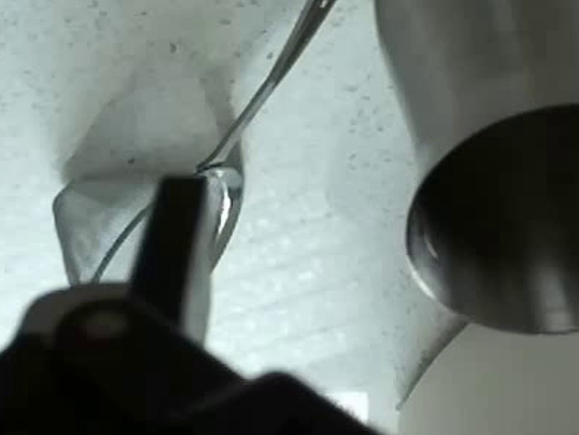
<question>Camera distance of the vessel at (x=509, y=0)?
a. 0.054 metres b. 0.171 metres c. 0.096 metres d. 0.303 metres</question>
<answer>d</answer>
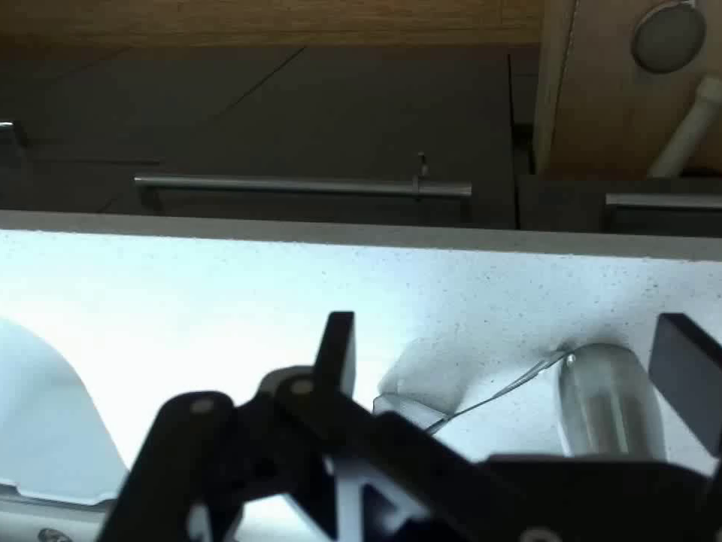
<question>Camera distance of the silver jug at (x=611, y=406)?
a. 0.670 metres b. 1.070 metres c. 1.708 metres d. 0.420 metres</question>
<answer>d</answer>
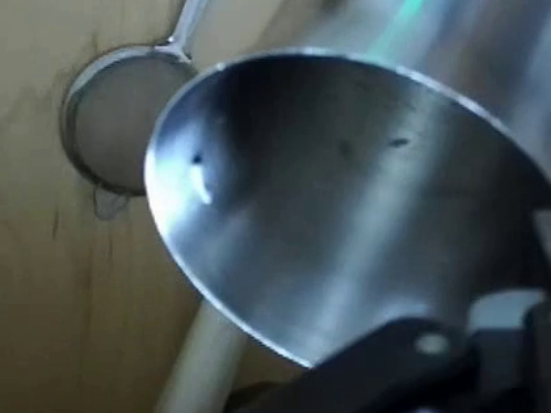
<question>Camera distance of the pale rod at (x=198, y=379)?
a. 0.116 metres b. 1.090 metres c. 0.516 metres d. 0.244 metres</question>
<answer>c</answer>
